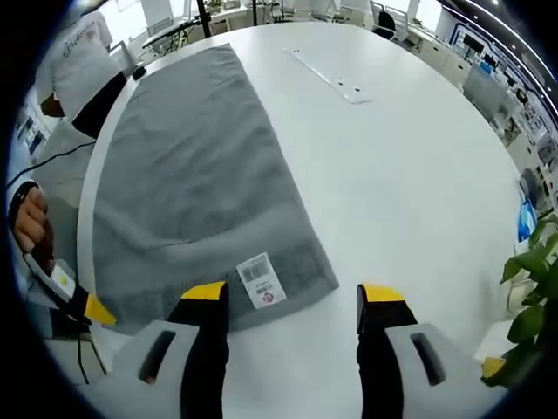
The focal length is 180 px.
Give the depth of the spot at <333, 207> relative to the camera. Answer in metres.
0.182m
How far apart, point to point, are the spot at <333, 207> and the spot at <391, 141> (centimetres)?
14.1cm
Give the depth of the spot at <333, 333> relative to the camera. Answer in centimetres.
13.3cm
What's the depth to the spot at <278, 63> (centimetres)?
31.7cm
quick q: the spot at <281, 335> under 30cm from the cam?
yes
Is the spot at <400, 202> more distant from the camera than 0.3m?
no
